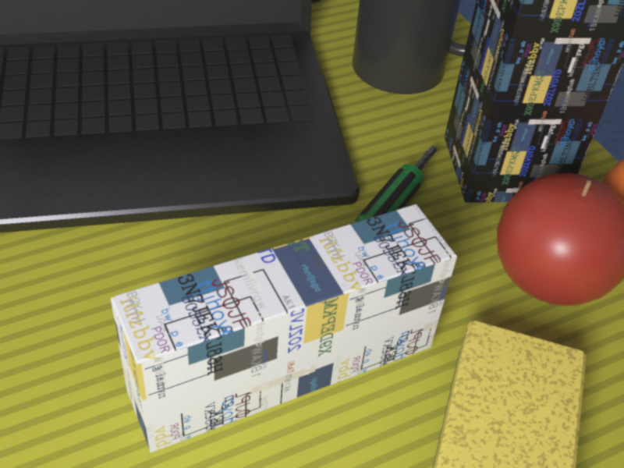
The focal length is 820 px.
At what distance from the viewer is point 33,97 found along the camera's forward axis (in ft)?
1.995

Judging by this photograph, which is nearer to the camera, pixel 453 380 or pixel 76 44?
pixel 453 380

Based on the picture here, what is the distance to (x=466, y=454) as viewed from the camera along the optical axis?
408mm

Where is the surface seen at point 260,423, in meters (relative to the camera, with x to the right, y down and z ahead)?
(-0.028, 0.103, 0.448)

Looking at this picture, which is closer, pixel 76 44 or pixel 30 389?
pixel 30 389

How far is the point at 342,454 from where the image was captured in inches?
17.29

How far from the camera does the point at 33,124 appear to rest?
1.925 ft

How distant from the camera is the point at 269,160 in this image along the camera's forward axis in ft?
1.899

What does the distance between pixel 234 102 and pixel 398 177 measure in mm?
144

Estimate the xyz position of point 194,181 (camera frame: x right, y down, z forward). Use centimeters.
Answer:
(-8.0, -3.6, 55.9)

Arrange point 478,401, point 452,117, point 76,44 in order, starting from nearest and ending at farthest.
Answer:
point 478,401 → point 452,117 → point 76,44

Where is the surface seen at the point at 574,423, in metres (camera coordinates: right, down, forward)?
(0.135, 0.097, 0.424)

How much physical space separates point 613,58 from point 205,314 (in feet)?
0.965

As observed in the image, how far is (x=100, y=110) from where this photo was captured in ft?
1.977

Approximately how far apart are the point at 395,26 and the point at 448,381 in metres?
0.282

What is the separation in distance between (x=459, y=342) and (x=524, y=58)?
17.4 cm

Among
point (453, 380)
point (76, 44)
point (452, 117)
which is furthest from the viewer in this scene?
point (76, 44)

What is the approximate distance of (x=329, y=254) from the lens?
0.425 meters

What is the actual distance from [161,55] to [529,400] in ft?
1.297

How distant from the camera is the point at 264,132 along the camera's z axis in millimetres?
599

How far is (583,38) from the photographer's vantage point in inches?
19.12

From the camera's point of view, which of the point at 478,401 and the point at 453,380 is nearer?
the point at 478,401

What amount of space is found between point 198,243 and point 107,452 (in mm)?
154
